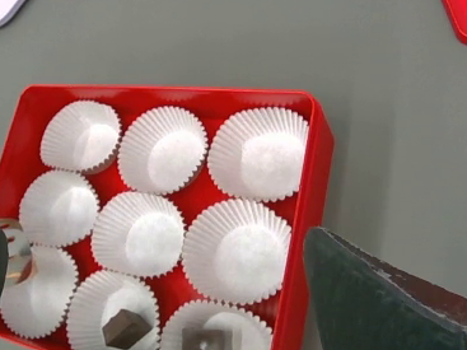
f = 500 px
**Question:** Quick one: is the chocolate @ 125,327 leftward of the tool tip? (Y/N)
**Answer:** Y

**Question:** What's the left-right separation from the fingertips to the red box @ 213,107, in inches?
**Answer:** 1.5 to the right

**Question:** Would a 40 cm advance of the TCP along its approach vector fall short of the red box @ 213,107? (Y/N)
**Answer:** N

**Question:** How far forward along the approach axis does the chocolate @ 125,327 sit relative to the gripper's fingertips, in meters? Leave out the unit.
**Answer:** 0.060

